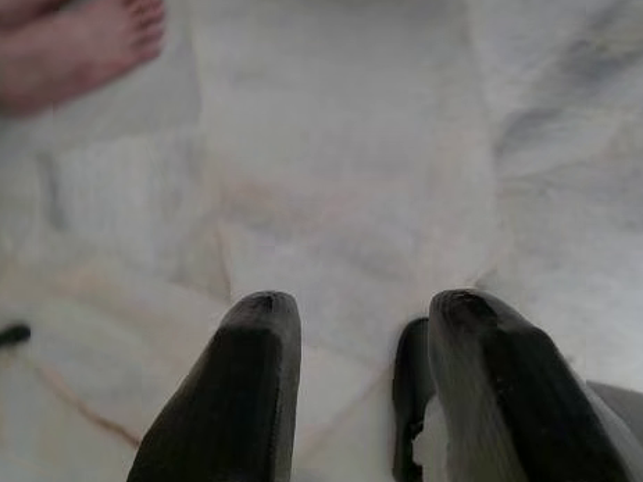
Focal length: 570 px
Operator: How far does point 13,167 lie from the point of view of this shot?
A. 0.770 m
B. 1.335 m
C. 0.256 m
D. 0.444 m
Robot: A
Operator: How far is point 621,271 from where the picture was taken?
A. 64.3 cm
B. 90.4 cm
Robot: A
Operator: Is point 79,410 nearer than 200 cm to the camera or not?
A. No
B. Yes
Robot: B
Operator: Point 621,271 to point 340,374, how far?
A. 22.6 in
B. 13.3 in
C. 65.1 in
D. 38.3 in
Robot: B
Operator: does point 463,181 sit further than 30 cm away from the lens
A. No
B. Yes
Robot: B
